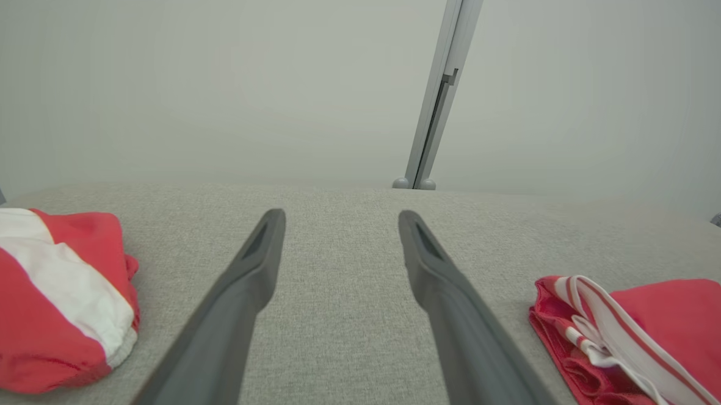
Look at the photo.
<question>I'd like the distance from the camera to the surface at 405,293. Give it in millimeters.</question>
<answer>253 mm</answer>
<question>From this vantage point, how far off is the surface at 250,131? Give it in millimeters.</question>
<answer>654 mm</answer>
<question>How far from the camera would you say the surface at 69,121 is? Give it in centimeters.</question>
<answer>58.7 cm</answer>
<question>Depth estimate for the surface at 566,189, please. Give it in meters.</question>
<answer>0.845 m</answer>
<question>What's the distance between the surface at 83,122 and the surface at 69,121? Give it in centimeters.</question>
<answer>2.9 cm</answer>
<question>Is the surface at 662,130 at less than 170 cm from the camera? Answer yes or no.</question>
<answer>yes</answer>
